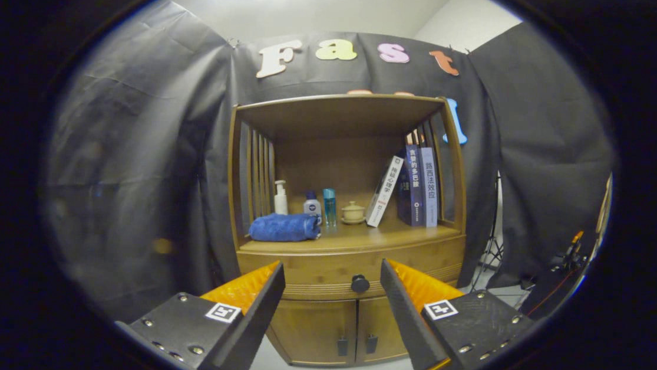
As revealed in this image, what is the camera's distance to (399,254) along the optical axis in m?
0.37

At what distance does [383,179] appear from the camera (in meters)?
0.64

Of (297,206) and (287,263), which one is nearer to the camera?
(287,263)

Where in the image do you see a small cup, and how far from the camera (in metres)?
(353,212), 0.636 metres

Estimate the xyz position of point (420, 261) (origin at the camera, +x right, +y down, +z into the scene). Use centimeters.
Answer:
(20.5, 19.6, 36.5)

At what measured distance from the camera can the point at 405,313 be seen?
7.2cm

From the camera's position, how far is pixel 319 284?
1.204ft

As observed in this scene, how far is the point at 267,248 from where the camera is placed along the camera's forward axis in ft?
1.33

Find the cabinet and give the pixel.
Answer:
[342,336]

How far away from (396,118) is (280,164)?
0.48 metres

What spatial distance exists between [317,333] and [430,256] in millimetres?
377

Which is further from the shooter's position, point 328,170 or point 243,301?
point 328,170

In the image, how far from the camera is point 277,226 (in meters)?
0.45

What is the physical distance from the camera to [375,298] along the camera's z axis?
14.36 inches

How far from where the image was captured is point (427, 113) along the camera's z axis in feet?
1.59

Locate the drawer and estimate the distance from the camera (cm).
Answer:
(312, 274), 36.9 cm

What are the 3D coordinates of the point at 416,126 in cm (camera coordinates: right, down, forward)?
(31.6, -24.5, 61.9)

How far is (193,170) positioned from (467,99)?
1.54 metres

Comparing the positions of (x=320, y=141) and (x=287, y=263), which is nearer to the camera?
(x=287, y=263)

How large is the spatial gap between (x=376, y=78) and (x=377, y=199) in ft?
2.51

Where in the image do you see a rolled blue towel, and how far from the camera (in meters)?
[284, 227], 0.447 meters
